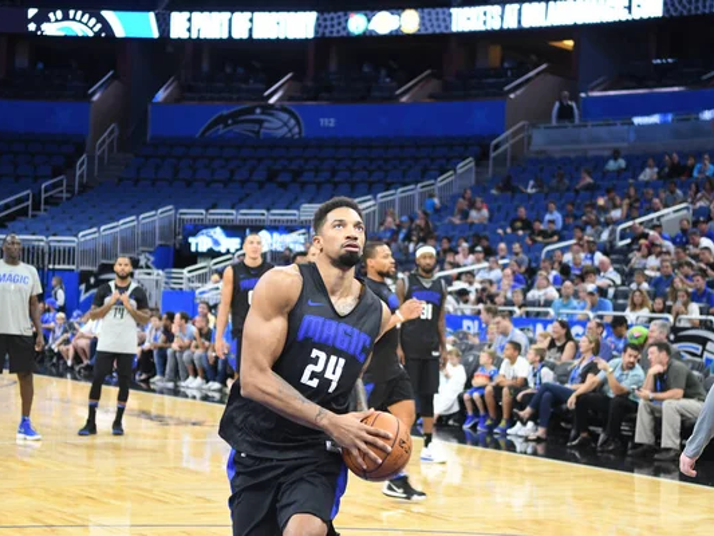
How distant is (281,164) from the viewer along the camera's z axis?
31.2 meters

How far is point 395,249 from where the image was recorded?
22.3 meters

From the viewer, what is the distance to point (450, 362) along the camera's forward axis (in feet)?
46.2

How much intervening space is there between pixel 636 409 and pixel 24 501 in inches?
253

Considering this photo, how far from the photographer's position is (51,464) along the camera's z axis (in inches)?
388

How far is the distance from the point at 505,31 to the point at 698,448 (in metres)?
28.4

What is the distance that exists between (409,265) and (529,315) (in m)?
4.85

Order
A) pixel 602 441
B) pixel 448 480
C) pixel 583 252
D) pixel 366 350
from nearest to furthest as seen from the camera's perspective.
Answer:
pixel 366 350
pixel 448 480
pixel 602 441
pixel 583 252

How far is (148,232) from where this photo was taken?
2763 centimetres

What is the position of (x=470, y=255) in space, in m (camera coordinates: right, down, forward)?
(1.85, -0.21, 19.96)

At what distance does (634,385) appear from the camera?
12.1 meters

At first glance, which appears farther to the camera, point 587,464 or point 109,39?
point 109,39

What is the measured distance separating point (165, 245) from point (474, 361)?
1451 centimetres

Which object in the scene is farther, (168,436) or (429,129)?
(429,129)

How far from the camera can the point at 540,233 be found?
832 inches

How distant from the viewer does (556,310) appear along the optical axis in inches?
610

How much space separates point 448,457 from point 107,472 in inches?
128

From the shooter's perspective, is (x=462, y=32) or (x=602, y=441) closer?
(x=602, y=441)

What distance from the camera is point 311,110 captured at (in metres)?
33.0

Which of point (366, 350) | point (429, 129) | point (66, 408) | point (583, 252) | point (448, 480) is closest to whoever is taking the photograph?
point (366, 350)

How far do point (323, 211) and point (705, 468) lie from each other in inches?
296

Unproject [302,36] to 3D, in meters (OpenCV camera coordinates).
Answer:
(-1.50, -6.30, 33.46)

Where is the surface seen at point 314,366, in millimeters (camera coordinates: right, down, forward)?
(-161, 369, 4601)
